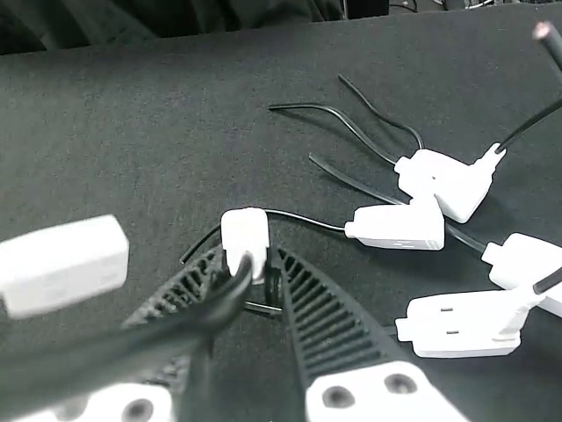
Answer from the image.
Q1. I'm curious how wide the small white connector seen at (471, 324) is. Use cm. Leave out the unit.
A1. 3.1

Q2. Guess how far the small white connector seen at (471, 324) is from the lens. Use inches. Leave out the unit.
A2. 7.8

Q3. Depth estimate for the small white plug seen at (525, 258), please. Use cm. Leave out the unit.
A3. 20.6

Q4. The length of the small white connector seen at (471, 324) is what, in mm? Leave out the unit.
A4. 62

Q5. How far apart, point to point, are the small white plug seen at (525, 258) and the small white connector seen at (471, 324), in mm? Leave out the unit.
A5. 46

